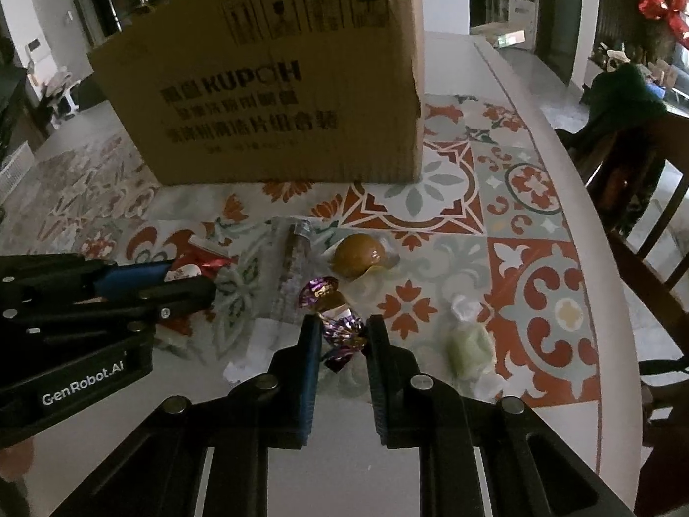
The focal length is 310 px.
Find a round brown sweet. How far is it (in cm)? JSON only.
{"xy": [358, 252], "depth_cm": 15.1}
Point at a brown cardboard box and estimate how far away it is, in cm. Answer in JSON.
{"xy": [287, 67], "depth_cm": 14.1}
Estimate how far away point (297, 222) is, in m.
0.17
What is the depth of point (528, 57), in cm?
224.2
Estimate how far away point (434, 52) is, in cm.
37.2
